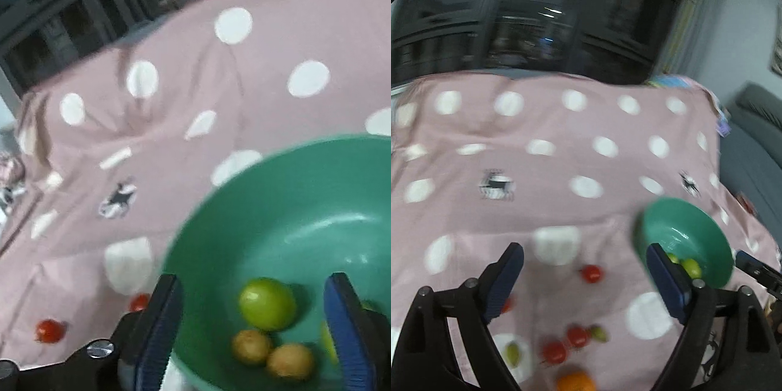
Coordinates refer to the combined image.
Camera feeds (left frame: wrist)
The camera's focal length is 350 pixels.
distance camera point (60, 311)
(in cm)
39.2 centimeters
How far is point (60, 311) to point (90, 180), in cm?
32.0 centimeters
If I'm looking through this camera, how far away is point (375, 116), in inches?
15.0 inches
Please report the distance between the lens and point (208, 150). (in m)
0.521 meters
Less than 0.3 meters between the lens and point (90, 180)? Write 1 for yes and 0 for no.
0
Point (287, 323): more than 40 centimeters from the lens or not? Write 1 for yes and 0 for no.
0
